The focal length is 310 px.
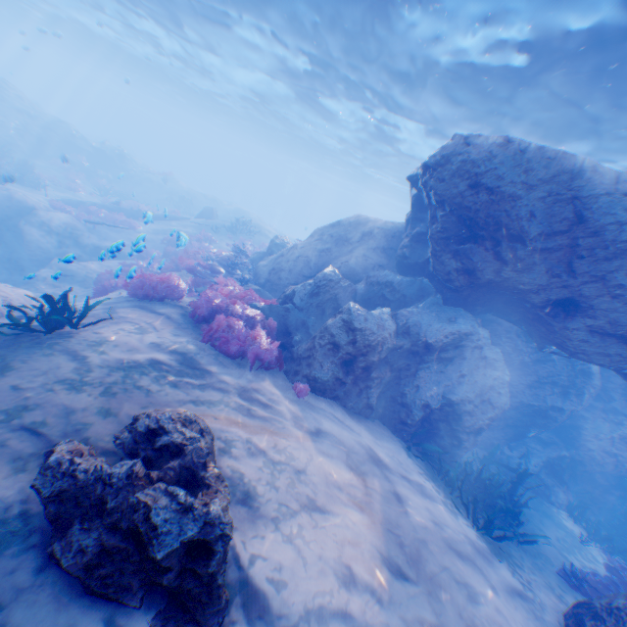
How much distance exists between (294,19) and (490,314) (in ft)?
48.7

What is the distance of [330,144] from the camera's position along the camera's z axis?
33125 millimetres

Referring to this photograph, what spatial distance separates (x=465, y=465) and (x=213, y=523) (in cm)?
796

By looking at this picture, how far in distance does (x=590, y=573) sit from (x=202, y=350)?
10349mm

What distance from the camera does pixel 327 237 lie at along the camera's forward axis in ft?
40.7

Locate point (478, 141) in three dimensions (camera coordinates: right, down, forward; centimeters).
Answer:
(363, -378, 689)

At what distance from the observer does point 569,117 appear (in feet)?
40.1

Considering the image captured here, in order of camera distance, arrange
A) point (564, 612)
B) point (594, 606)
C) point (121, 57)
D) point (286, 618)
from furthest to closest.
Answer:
point (121, 57), point (564, 612), point (594, 606), point (286, 618)

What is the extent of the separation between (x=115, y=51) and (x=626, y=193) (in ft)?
151

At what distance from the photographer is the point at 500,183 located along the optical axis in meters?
6.62

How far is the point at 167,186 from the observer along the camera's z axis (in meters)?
33.4

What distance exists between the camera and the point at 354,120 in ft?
74.8

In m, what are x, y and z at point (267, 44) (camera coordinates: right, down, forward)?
(-2.47, -14.58, 17.00)

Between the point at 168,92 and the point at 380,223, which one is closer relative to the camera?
the point at 380,223

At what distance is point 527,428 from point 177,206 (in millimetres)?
33639

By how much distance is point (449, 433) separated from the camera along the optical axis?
8.83 metres

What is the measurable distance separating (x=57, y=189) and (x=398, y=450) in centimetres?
2894

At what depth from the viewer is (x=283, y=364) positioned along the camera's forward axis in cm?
760

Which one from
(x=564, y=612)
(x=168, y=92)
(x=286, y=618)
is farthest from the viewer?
(x=168, y=92)

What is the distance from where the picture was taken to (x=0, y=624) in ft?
7.74

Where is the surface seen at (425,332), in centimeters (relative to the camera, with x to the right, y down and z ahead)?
(303, 52, 846)

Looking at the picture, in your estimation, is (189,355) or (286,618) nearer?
(286,618)

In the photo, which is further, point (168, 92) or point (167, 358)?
point (168, 92)
